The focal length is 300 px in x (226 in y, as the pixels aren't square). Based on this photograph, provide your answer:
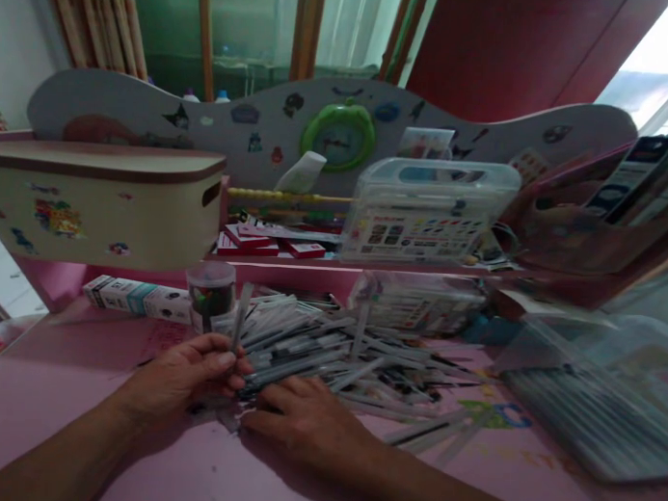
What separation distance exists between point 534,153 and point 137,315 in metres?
0.610

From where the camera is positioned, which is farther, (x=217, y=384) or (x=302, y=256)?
(x=302, y=256)

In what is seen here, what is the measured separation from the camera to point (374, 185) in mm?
337

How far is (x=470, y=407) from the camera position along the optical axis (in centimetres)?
36.6

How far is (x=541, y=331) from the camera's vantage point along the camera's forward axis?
36.5 cm

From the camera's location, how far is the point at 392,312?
1.481ft

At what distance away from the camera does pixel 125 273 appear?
446 millimetres

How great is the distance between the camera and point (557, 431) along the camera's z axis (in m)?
0.349

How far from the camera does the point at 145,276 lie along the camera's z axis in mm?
451

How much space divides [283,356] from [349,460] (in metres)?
0.152

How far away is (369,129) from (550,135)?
223mm

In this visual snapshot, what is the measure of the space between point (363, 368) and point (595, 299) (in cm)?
36.9

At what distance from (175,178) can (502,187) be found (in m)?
0.331

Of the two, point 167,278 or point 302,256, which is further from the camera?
point 167,278

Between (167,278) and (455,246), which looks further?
(167,278)

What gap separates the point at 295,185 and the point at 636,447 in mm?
507

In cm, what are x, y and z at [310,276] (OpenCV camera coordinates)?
(-4.6, 6.7, 55.7)

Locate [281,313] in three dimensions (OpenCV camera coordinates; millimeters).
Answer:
(-73, 115, 393)

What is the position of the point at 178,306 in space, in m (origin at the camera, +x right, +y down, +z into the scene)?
(-0.223, 0.105, 0.383)

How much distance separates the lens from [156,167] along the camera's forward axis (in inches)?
9.83

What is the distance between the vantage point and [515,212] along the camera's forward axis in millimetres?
478
